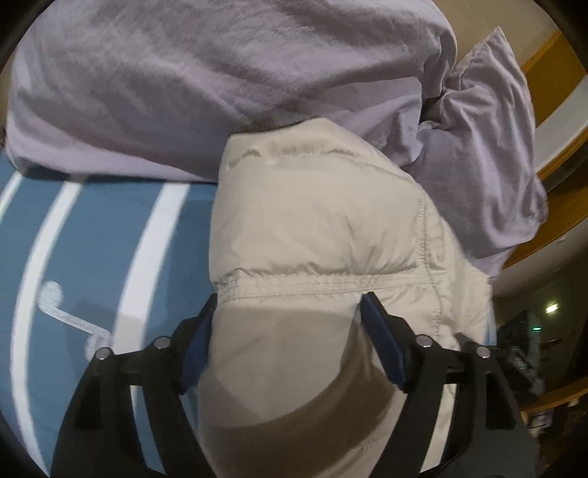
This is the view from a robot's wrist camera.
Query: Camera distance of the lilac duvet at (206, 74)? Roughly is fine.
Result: The camera sees the lilac duvet at (206, 74) at a depth of 0.13 meters.
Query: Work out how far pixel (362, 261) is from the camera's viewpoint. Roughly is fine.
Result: The z-distance from the camera to pixel (362, 261) is 0.12 meters.
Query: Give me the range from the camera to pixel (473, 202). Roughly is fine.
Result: The camera sees pixel (473, 202) at a depth of 0.24 meters.
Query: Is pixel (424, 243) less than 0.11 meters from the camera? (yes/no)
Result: no
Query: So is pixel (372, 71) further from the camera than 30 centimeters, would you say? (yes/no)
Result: no
